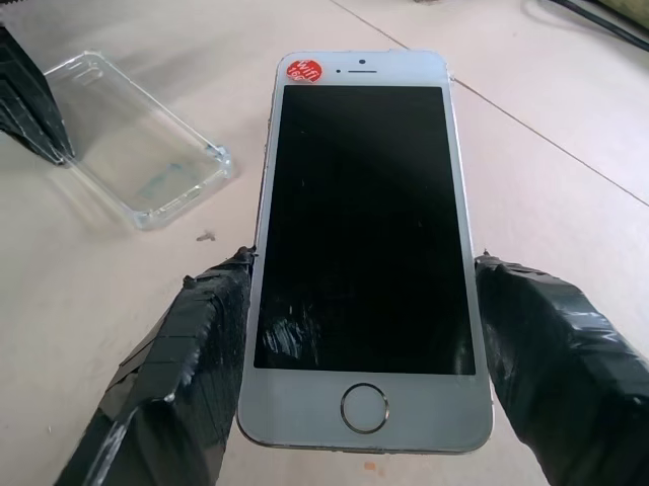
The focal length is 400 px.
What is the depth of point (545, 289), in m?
0.07
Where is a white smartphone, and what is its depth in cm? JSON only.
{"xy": [362, 254], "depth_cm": 10.1}
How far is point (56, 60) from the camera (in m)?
0.25
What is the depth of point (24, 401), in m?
0.14
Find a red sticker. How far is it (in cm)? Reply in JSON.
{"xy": [304, 71], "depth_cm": 12.9}
